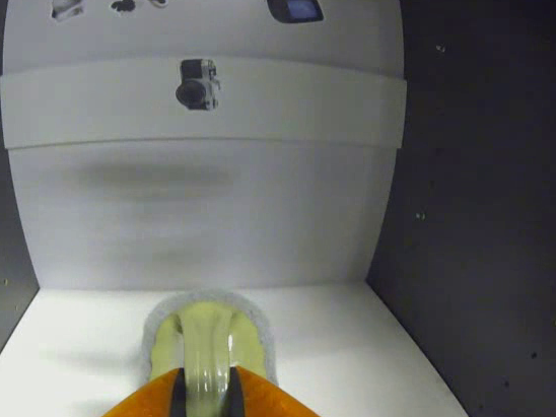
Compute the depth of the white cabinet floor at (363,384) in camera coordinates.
approx. 8.1 inches

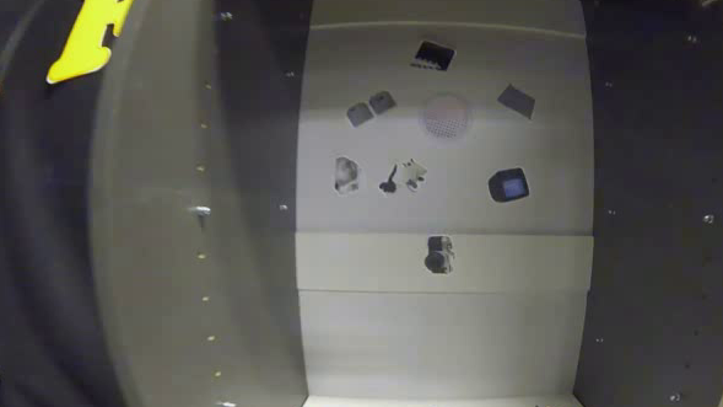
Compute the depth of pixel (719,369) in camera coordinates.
approx. 6.3 inches

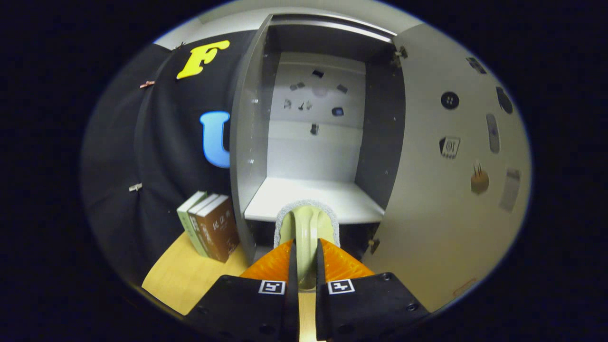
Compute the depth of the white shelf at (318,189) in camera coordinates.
approx. 19.8 inches

